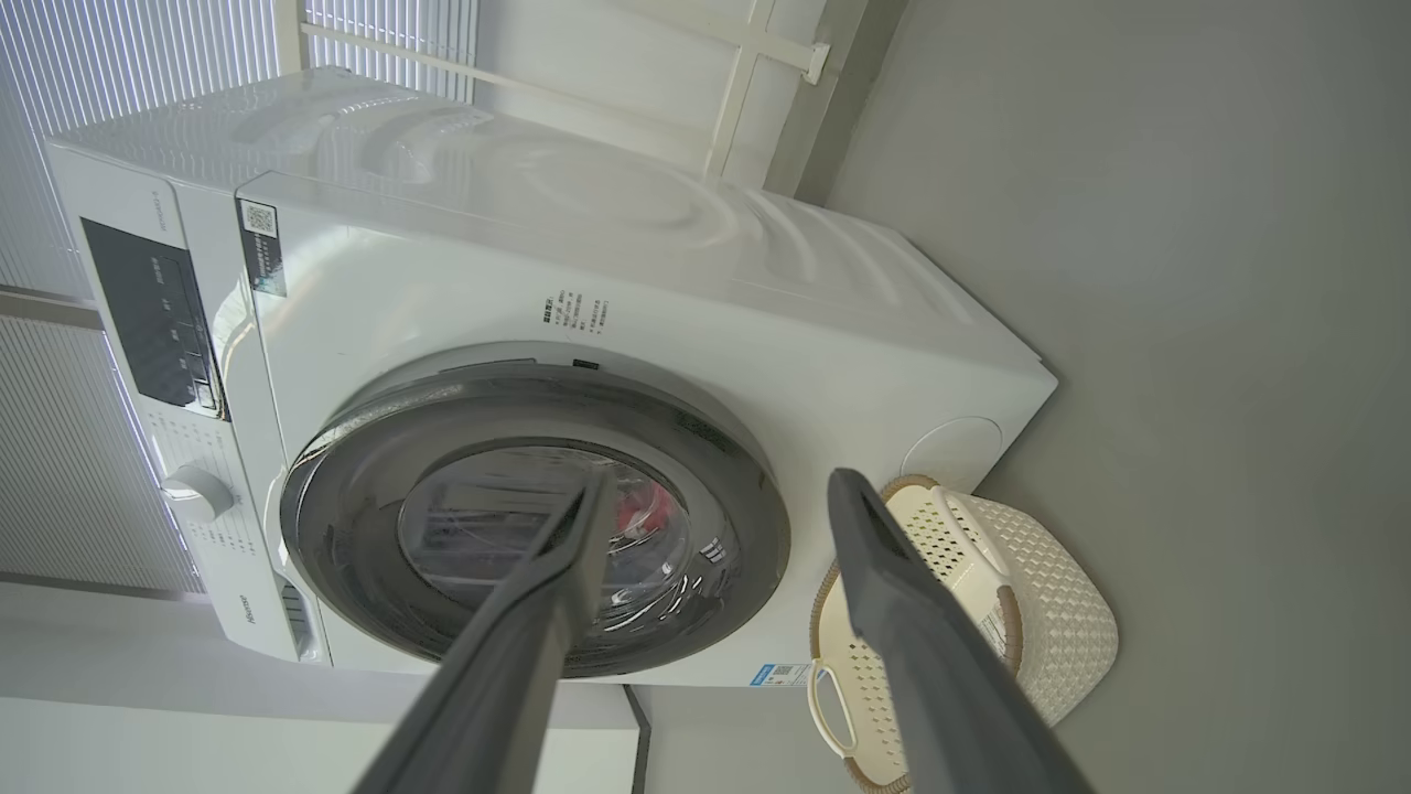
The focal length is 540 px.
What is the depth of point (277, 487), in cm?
49.4
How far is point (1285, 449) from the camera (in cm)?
33.8
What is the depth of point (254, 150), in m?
0.40
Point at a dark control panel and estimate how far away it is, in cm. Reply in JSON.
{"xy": [149, 315], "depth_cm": 39.8}
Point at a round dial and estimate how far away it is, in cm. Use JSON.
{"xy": [198, 492], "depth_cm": 48.3}
